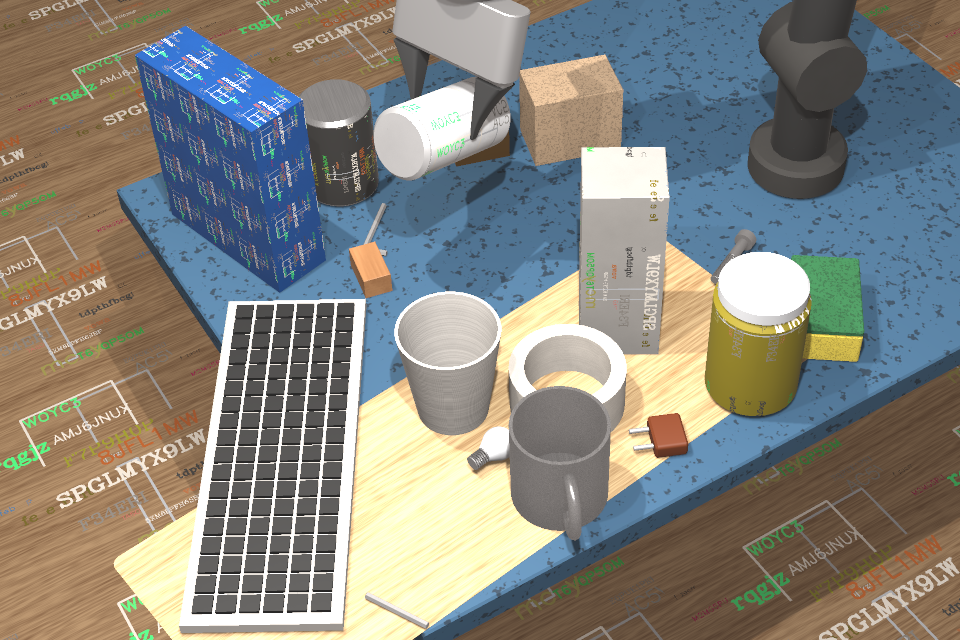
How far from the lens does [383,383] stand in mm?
1450

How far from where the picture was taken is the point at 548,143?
5.346 ft

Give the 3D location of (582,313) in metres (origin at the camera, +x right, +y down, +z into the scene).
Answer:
(0.092, -0.006, 1.425)

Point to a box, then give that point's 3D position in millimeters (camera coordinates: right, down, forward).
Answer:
(233, 156), at (-222, -148, 1439)

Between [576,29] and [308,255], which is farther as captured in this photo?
[576,29]

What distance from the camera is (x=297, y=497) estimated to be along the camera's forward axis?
4.417ft

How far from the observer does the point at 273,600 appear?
4.176 feet

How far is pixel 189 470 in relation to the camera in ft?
7.20

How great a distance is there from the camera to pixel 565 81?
1.61 metres

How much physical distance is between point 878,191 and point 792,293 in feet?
1.08

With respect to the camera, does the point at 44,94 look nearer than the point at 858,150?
No

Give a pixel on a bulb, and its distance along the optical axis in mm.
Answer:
[491,448], 1364 mm

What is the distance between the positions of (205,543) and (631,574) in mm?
864

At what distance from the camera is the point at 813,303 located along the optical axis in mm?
1445

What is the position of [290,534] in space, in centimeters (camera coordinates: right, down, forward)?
(-15.7, 17.7, 132.0)

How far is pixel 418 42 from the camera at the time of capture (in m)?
1.40

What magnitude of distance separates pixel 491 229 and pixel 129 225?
111.4cm

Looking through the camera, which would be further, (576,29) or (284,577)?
(576,29)

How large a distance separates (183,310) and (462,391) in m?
1.14
